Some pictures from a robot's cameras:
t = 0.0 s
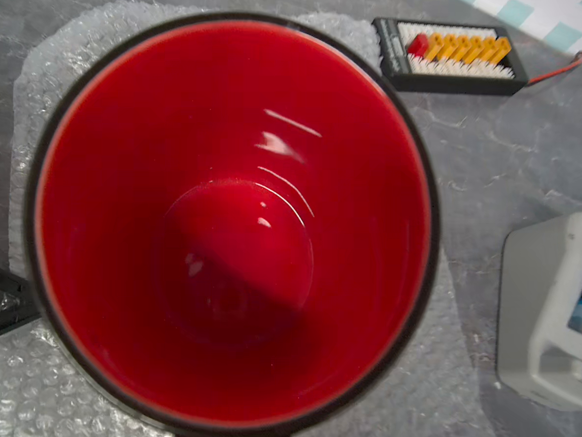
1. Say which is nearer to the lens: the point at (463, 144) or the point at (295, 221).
The closer one is the point at (295, 221).
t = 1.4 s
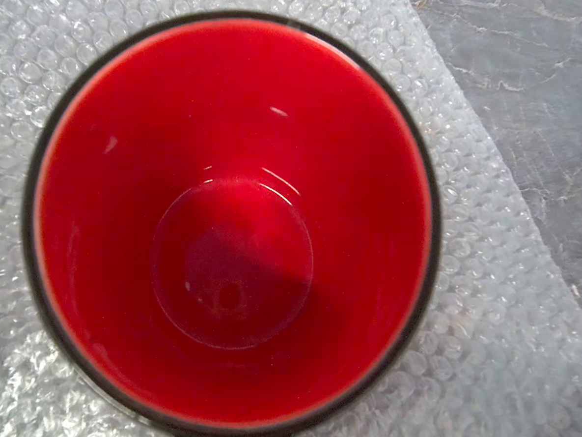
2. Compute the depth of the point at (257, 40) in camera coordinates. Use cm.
8.1 centimetres from the camera.
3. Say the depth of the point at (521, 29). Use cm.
Around 25.5 centimetres.
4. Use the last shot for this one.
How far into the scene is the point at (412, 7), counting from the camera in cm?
It's roughly 23.9 centimetres from the lens.
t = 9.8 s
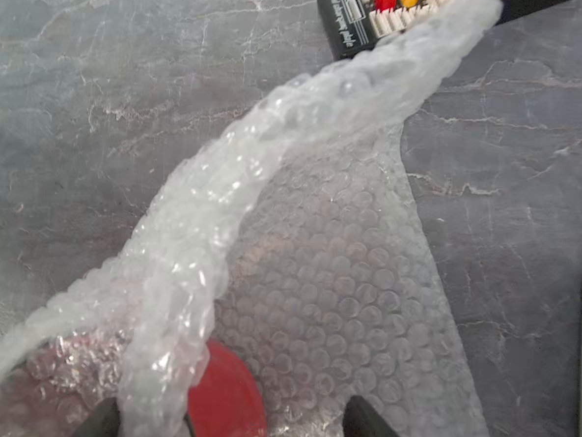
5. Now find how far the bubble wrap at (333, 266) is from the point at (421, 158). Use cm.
roughly 7.8 centimetres
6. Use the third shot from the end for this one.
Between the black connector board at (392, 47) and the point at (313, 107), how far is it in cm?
Approximately 27.9 centimetres.
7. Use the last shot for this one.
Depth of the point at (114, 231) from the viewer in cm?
21.9 centimetres or so.
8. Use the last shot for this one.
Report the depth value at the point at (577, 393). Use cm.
Somewhere near 16.0 centimetres.
